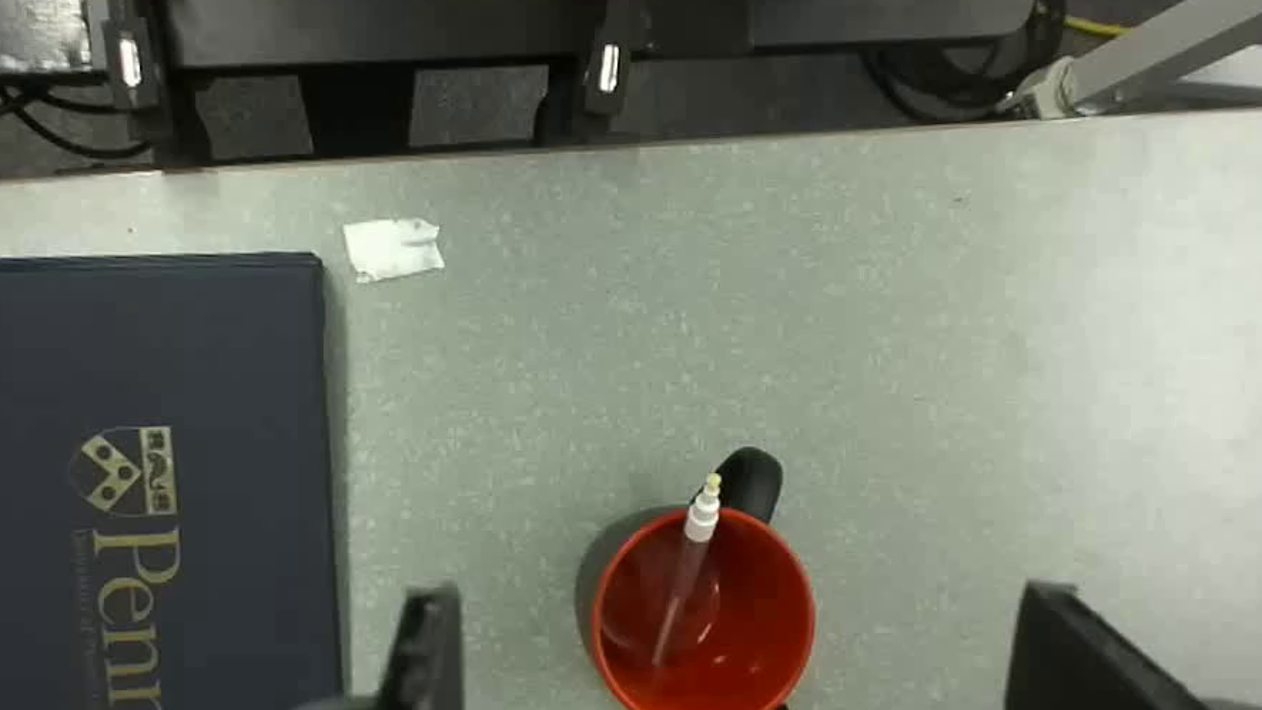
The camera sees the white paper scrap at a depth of 463 millimeters.
